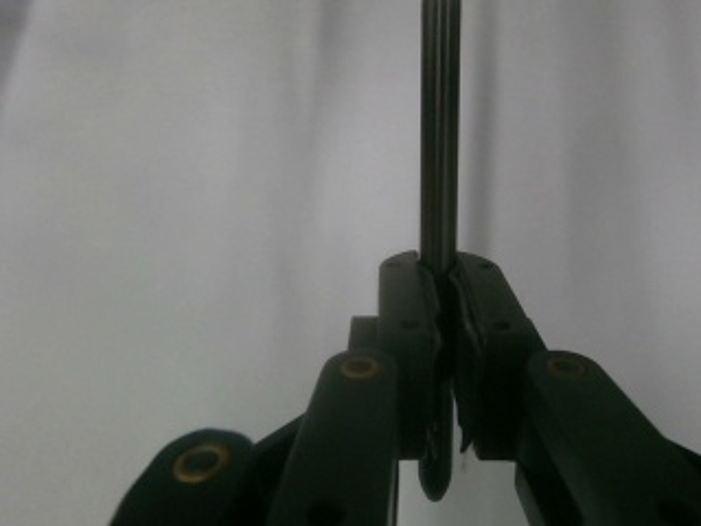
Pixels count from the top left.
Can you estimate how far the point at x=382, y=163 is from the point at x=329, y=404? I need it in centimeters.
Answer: around 11.8 cm
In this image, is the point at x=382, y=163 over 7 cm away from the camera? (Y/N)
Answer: Y
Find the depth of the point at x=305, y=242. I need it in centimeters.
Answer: around 16.1 cm
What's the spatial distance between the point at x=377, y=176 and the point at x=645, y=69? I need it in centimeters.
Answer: around 10.8 cm
